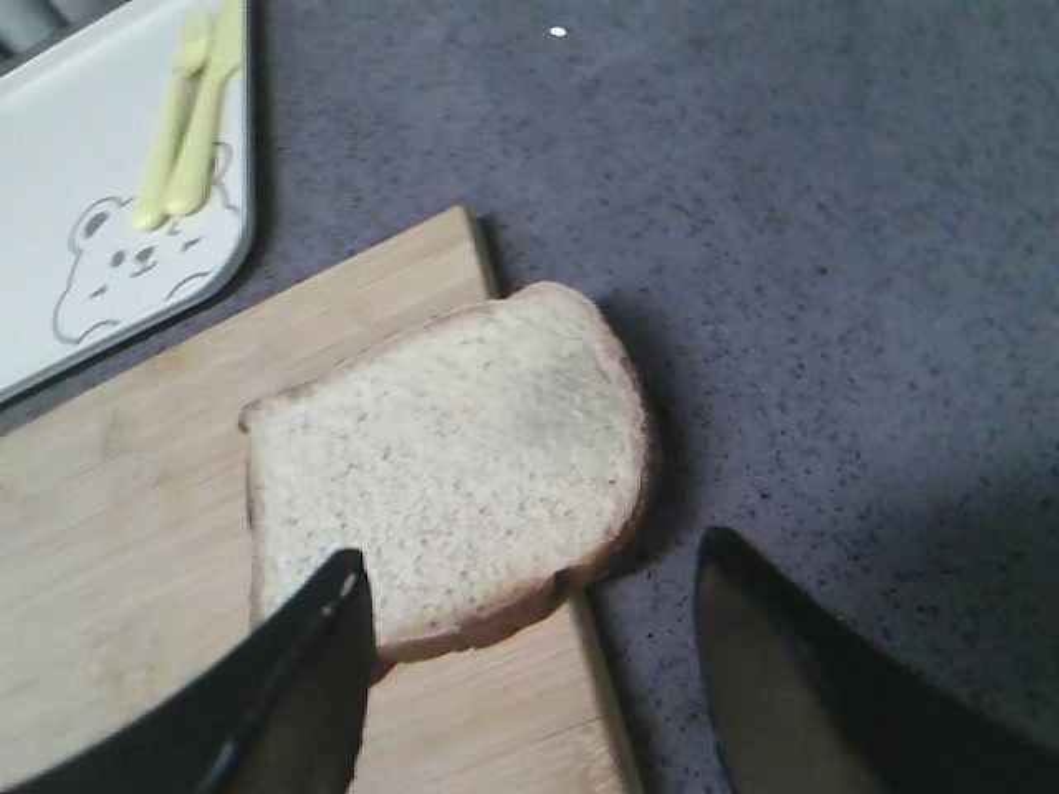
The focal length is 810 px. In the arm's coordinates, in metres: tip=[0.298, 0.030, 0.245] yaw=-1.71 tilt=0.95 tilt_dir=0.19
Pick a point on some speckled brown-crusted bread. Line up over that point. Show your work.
Speckled brown-crusted bread: at (475, 450)
Spot straight below the gripper: (749, 716)
Offset right in the picture ≈ -0.065 m
Offset up in the picture ≈ 0.078 m
Picture right, in the arm's axes = (cos(yaw), sin(yaw)) = (cos(-1.71), sin(-1.71)) = (-0.139, -0.990)
Picture up, in the arm's axes = (-sin(yaw), cos(yaw)) = (0.990, -0.139)
Move = offset right · picture right + offset up · picture up = -0.065 · (-0.139, -0.990) + 0.078 · (0.990, -0.139) = (0.086, 0.054) m
New position = tip + move = (0.298, 0.030) + (0.086, 0.054) = (0.384, 0.084) m
Length of the move = √(0.086² + 0.054²) = 0.102 m
Lined up before the move (within 0.02 m)? 0.102 ≥ 0.02, so no
